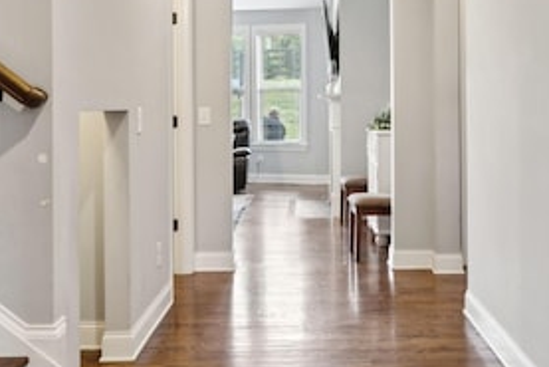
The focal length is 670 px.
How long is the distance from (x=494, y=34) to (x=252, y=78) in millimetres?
7502

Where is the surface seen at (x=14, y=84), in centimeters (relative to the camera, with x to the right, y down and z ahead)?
(-78, -30, 205)

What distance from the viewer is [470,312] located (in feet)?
11.9

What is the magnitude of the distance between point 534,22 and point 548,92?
309mm

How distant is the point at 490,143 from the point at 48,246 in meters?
2.06

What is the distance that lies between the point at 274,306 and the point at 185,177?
1192 millimetres

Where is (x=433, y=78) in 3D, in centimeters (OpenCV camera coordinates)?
(112, -74, 461)

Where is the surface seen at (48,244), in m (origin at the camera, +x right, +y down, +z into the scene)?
(-0.72, 0.19, 2.22)

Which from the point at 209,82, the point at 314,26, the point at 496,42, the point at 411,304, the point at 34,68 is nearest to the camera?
the point at 34,68

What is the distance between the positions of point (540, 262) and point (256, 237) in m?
3.74

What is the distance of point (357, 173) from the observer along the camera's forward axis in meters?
7.71

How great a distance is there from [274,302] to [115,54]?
6.07ft

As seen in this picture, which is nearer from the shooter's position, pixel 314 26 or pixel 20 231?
pixel 20 231

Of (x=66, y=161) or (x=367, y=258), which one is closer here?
(x=66, y=161)

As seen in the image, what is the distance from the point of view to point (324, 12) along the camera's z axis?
30.1 feet

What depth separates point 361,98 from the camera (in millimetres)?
7542

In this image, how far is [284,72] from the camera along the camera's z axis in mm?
10325

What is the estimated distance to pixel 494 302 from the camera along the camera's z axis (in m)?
3.22

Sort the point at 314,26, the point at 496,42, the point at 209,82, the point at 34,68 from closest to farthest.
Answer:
the point at 34,68 → the point at 496,42 → the point at 209,82 → the point at 314,26

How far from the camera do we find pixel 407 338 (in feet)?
11.2

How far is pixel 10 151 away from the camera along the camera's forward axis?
2192 millimetres

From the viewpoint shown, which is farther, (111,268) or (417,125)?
(417,125)

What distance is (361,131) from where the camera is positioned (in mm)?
7550
